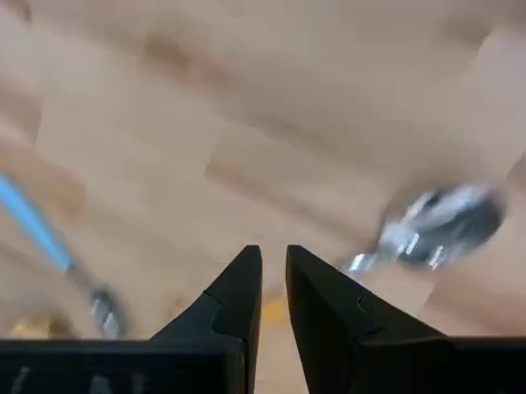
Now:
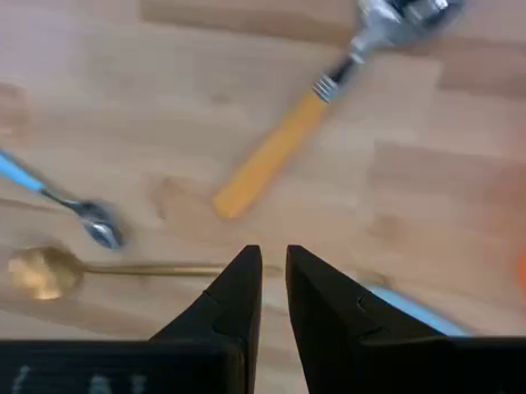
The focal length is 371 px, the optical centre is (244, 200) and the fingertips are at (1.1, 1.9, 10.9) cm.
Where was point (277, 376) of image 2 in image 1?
out of view
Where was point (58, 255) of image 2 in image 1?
[59, 328]
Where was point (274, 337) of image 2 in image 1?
out of view
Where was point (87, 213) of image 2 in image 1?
[99, 302]
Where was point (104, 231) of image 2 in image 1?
[110, 322]
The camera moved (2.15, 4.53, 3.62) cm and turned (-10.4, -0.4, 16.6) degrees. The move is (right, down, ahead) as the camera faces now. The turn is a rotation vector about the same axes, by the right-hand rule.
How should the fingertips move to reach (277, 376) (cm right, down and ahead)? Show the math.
Match in image 1: out of view, so can't triangulate
Depth by eye ≈ 30.5 cm
Right of the camera = (x - centre x) · depth / focal length = (277 - 244) · 30.5 / 371 = 2.7 cm
Down from the camera = (y - centre y) · depth / focal length = (376 - 200) · 30.5 / 371 = 14.5 cm
Offset = (right, down, depth) - fingertips = (2.7, 14.5, 30.5) - (1.1, 1.9, 10.9) = (1.6, 12.6, 19.6) cm
Between the fingers? no
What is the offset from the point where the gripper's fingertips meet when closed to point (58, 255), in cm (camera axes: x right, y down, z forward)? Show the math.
Match in image 1: (59, 328)
Lens distortion: small
Corrected for the turn = (59, 328) rotated by (10.4, 0.4, -16.6) degrees = (105, 300)
Parallax in x = 105 - 58 = 47 px
Pixels from centre = 105 - 244 = -139 px
Depth = (focal length · move right - pixels from centre · move ahead) / parallax = (371 · 2.15 - (-139) · 3.62) / 47 = (797.65 - (-503.18)) / 47 = 1300.83 / 47 = 27.7 cm
Right of the camera = (x - centre x) · depth / focal length = (58 - 244) · 27.7 / 371 = -13.9 cm
Down from the camera = (y - centre y) · depth / focal length = (255 - 200) · 27.7 / 371 = 4.1 cm
Offset = (right, down, depth) - fingertips = (-13.9, 4.1, 27.7) - (1.1, 1.9, 10.9) = (-15.0, 2.2, 16.8) cm
Between the fingers? no
